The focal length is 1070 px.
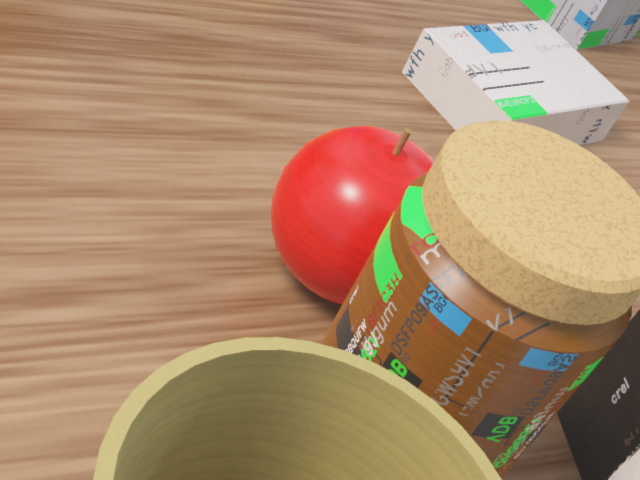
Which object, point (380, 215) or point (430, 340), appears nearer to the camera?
point (430, 340)

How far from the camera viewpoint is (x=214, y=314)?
360 millimetres

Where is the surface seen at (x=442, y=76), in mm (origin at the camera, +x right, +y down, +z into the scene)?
(57, -76, 500)

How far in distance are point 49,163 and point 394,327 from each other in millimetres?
173

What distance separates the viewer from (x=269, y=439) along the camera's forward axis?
0.21 meters

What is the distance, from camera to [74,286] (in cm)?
34.6

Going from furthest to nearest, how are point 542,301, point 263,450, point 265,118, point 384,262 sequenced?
point 265,118
point 384,262
point 542,301
point 263,450

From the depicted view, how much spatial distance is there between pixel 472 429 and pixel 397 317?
0.04 meters

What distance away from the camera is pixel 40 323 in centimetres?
33.1

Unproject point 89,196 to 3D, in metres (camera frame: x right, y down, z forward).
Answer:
(-0.082, -0.015, 0.379)

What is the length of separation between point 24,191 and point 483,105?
8.44 inches

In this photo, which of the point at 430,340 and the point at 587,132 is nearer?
the point at 430,340

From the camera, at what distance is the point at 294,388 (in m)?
0.21

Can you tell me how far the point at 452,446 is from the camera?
0.656 ft

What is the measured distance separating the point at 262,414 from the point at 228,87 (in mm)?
270

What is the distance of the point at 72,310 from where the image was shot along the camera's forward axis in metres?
0.34

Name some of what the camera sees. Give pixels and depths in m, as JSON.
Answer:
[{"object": "jar", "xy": [499, 281], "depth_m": 0.243}]

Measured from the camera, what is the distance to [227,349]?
0.19m
